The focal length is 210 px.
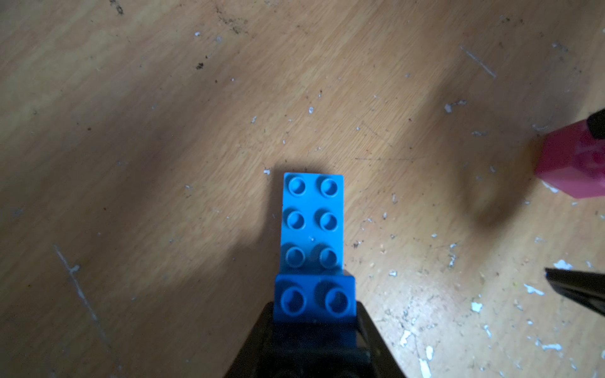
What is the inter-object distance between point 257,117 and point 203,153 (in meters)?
0.037

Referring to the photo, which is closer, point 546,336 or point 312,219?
point 312,219

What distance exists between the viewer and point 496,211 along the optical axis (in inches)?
5.11

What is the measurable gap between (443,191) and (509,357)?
0.306 ft

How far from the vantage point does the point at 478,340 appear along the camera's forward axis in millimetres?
119

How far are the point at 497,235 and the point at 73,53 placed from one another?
0.273 meters

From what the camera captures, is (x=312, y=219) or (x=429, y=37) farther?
(x=429, y=37)

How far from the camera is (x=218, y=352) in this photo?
0.360ft

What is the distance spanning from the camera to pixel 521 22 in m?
0.150

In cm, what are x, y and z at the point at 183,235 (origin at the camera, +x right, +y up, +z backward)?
(-6.9, -2.3, -11.6)

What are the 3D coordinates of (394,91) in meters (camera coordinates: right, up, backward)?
(0.055, 0.060, -0.136)

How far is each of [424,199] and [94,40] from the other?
0.716 ft

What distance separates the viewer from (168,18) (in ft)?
0.437

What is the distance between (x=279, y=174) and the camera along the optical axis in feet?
0.407

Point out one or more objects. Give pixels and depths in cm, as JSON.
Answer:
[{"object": "dark blue square lego brick", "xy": [314, 299], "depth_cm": 8.2}, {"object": "long light blue brick", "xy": [313, 223], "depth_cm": 9.9}]

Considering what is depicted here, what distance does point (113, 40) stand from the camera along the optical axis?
129 millimetres

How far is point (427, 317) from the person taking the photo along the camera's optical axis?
11.9 cm

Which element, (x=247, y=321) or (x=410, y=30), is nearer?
(x=247, y=321)
